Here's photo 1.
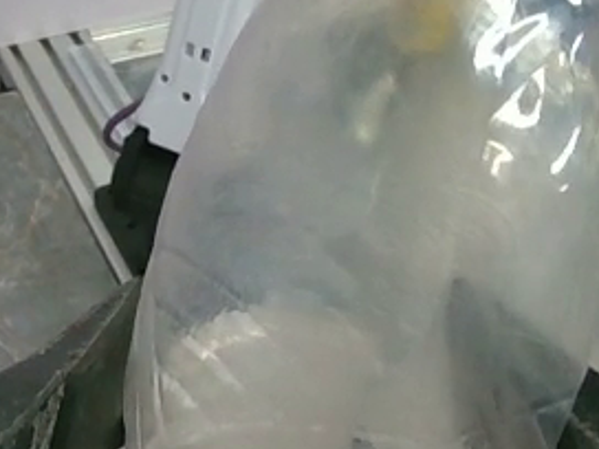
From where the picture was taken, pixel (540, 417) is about 3.4 in away.
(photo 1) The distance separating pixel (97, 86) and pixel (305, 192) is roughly 29.4 in.
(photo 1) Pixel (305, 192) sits 3.5 in from the camera.
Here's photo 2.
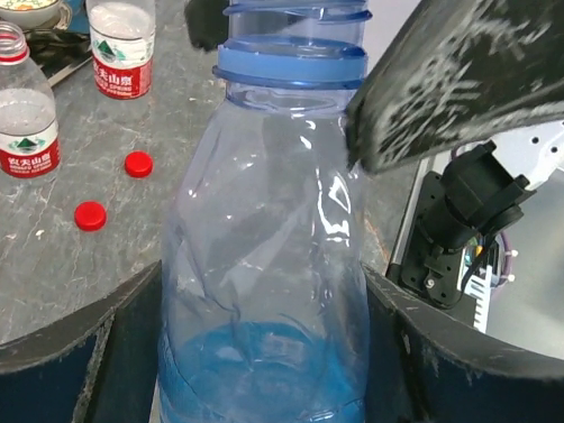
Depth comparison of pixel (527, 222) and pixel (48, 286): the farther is pixel (527, 222).
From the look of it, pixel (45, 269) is 16.4 in from the camera.
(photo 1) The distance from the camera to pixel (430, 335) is 3.4 in.
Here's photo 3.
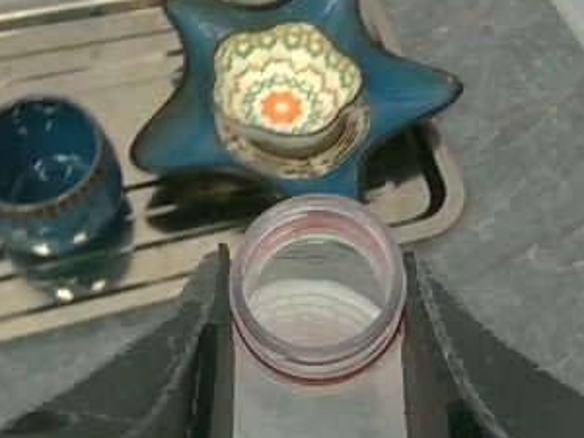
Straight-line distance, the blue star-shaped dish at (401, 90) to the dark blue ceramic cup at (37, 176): 9.4 in.
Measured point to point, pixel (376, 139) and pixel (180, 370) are 15.7 in apart.
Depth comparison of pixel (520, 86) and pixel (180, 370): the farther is pixel (520, 86).
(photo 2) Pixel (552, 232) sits 25.4 in from the camera.
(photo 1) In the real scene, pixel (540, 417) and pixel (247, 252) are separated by 1.3 in, point to point.
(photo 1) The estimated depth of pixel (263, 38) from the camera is 3.7 in.
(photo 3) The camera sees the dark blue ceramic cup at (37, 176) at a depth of 19.1 in.
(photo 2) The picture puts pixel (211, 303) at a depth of 3.9 in.
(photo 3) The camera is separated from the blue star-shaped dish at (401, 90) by 19.6 in.
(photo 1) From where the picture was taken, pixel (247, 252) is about 3.6 in away.
